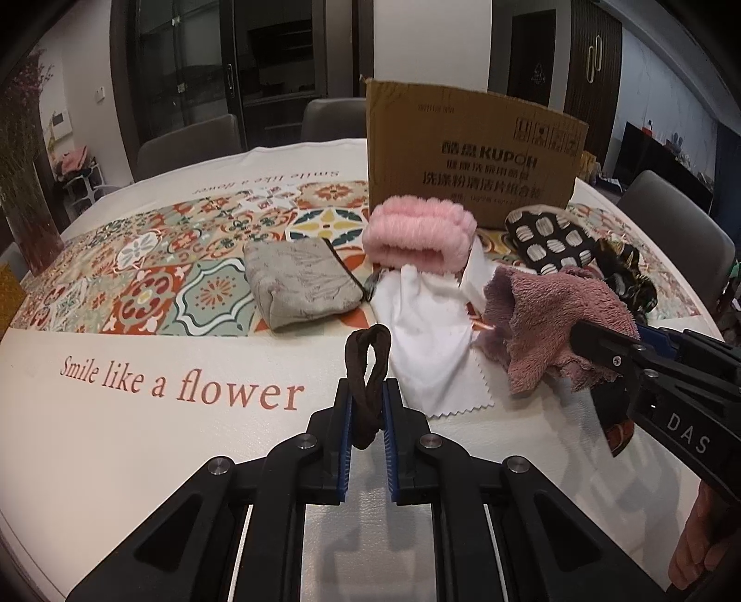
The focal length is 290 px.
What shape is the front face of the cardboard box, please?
The front face of the box is roughly rectangular.
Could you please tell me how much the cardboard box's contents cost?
I can't tell from the photo.
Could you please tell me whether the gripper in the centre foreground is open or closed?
It is closed on a dark brown loop.
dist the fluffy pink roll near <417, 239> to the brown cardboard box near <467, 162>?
10.9 centimeters
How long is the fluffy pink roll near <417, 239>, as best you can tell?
8.6 centimeters
